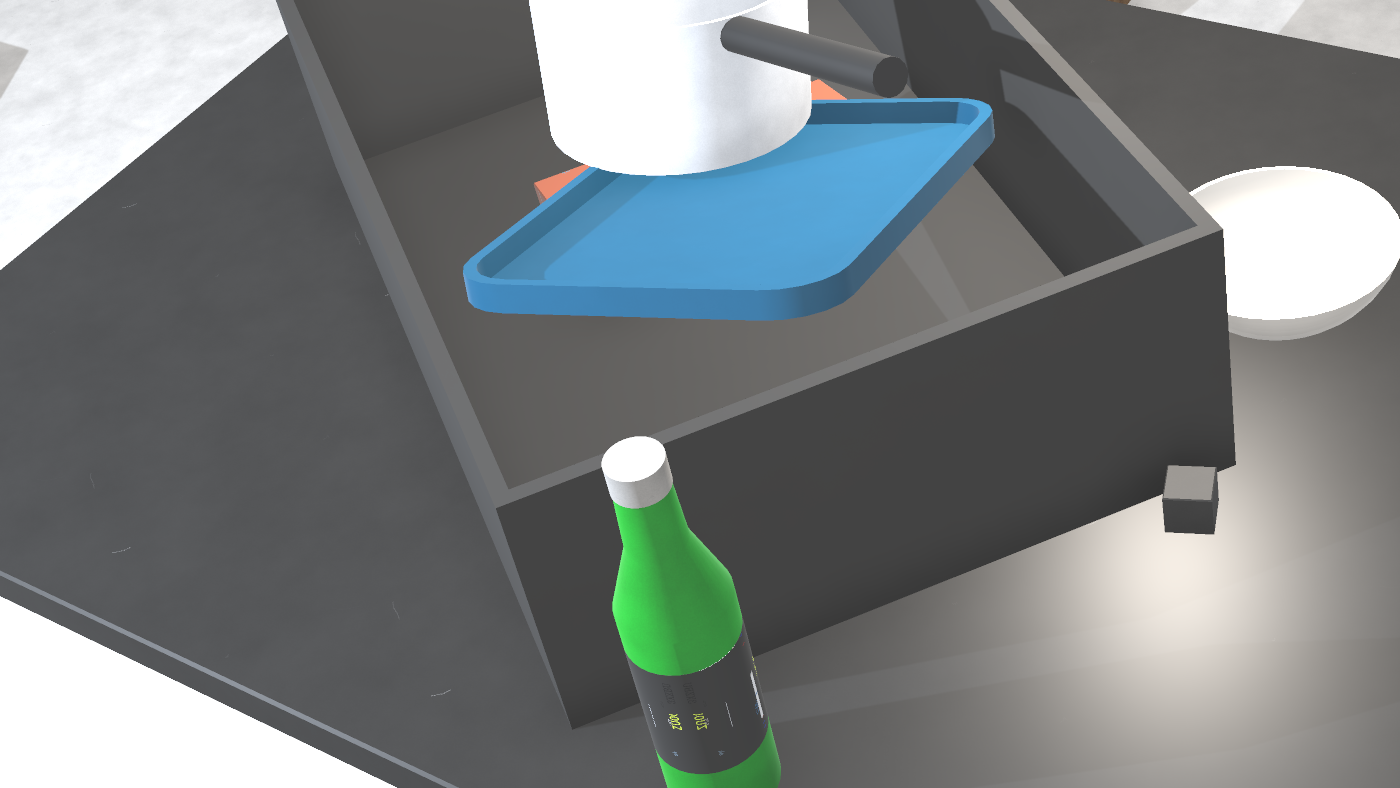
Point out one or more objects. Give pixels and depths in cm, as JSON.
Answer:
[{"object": "pot", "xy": [688, 79], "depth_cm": 137.9}, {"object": "bowl", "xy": [1300, 248], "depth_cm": 144.0}]

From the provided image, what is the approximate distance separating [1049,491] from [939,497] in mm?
68

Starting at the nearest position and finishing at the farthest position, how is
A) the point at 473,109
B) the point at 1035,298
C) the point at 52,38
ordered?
the point at 1035,298 < the point at 473,109 < the point at 52,38

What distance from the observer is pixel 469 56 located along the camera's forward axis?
1.692m

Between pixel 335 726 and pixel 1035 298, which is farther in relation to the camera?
pixel 335 726

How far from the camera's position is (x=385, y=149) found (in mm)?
1714

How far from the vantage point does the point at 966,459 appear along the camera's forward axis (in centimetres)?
125.1

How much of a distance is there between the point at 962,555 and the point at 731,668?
0.204m

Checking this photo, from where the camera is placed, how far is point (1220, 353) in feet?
4.161

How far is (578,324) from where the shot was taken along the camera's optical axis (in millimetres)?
1525

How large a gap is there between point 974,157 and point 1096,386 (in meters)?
0.198

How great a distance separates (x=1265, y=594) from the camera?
1.251 metres

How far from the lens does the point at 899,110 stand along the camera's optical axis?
1.464m

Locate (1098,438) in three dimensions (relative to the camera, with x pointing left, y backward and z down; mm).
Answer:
(-216, -1275, 24)

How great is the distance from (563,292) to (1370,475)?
456mm

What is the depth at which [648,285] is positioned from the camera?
1.230m

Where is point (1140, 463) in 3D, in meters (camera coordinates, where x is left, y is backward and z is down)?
(-0.243, -1.298, 0.038)

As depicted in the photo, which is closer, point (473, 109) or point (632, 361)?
point (632, 361)
